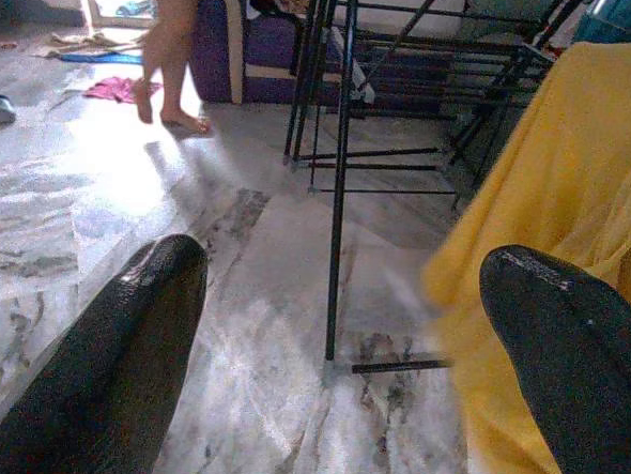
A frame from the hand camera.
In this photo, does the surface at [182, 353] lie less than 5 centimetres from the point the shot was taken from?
No
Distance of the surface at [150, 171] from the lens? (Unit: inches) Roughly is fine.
Its depth is about 51 inches.
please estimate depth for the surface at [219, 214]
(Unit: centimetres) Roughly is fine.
The depth is 117 centimetres.
